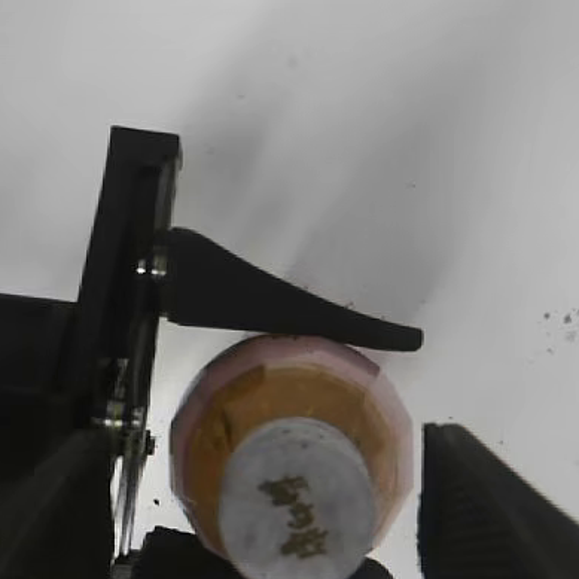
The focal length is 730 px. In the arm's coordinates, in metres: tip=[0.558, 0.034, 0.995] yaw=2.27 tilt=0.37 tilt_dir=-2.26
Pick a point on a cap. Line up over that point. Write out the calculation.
Cap: at (295, 508)
Spot straight below the gripper: (270, 474)
Gap right in the picture ≈ 0.004 m
Gap up in the picture ≈ -0.006 m
Picture right, in the arm's axes = (cos(yaw), sin(yaw)) = (cos(2.27), sin(2.27)) = (-0.644, 0.765)
Picture up, in the arm's axes = (-sin(yaw), cos(yaw)) = (-0.765, -0.644)
Move = gap right · picture right + gap up · picture up = 0.004 · (-0.644, 0.765) + (-0.006) · (-0.765, -0.644) = (0.002, 0.007) m
New position = tip + move = (0.558, 0.034) + (0.002, 0.007) = (0.560, 0.041) m
Distance to move = √(0.002² + 0.007²) = 0.007 m
Lined up to begin with (within 0.02 m)? 0.007 < 0.02, so yes
